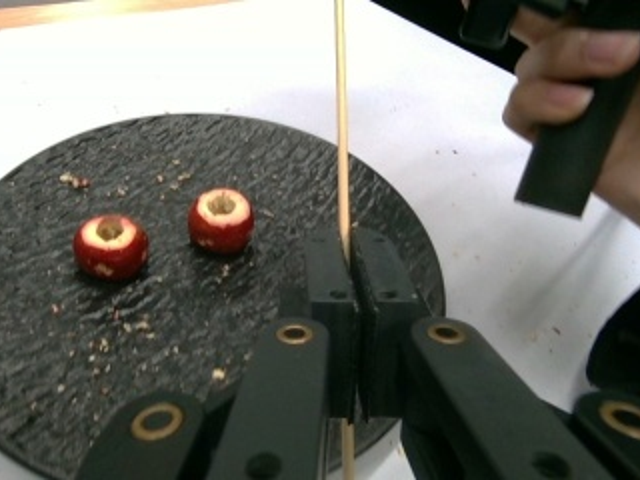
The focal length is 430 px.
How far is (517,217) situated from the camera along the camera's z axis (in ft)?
0.940

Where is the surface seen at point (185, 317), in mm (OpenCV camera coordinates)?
(-56, 32, 178)

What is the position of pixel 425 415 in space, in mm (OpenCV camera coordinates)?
(17, 28, 70)

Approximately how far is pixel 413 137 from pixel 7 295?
0.277 meters

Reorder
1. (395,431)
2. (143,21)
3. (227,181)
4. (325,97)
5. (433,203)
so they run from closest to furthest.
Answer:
(395,431) < (227,181) < (433,203) < (325,97) < (143,21)

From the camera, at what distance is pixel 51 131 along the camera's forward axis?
25.7cm

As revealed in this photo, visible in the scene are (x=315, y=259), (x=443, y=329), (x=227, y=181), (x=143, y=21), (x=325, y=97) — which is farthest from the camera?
(x=143, y=21)

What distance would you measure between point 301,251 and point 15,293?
0.121 meters

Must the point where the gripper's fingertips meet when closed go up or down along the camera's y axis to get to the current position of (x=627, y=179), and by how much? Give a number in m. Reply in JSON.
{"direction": "up", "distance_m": 0.028}

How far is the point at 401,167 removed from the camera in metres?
0.302

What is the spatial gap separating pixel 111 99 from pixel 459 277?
0.839 ft

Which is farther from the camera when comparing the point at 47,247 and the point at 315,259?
the point at 47,247

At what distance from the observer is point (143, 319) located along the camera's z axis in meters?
0.172

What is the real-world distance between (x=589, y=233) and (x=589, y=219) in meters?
0.016

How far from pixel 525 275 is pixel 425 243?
74 mm

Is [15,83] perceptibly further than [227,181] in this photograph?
Yes

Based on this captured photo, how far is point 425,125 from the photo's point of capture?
349mm

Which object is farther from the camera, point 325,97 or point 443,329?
point 325,97

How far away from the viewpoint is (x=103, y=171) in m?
0.218

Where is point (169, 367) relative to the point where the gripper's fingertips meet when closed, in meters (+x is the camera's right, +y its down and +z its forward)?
(-0.062, 0.041, 0.047)

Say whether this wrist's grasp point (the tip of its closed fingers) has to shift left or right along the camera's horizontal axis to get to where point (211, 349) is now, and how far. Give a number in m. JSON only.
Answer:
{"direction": "left", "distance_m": 0.048}

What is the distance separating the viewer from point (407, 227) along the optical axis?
0.226m

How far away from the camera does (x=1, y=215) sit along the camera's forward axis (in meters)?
0.180

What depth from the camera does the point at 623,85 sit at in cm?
14.1

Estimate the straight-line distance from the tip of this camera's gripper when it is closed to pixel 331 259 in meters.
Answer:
0.020

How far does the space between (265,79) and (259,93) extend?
0.026 metres

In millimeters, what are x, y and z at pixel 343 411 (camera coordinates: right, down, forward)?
(4, 32, 80)
